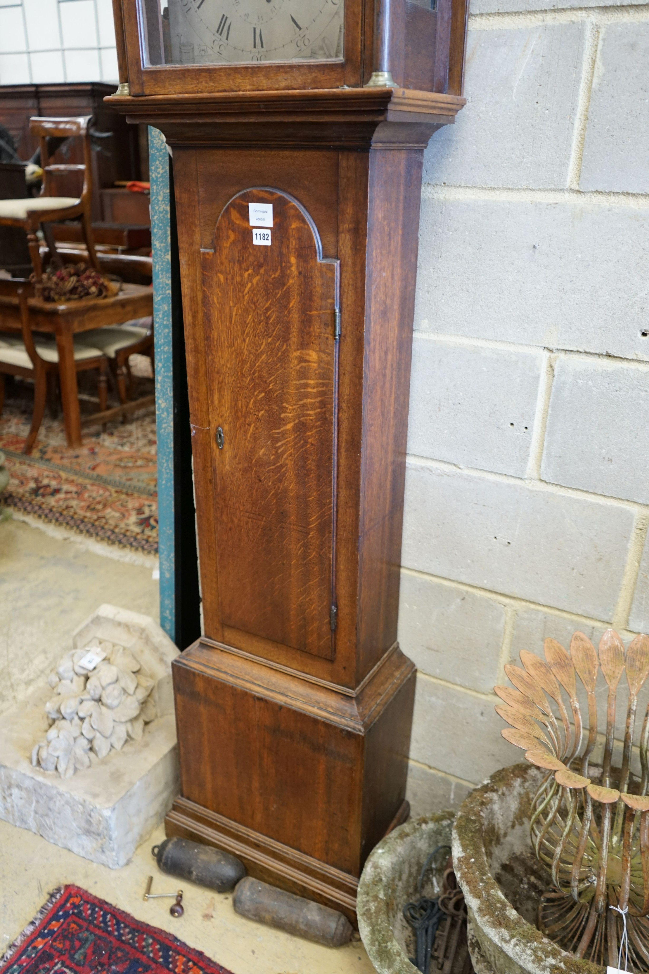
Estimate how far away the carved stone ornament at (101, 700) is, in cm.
178.8
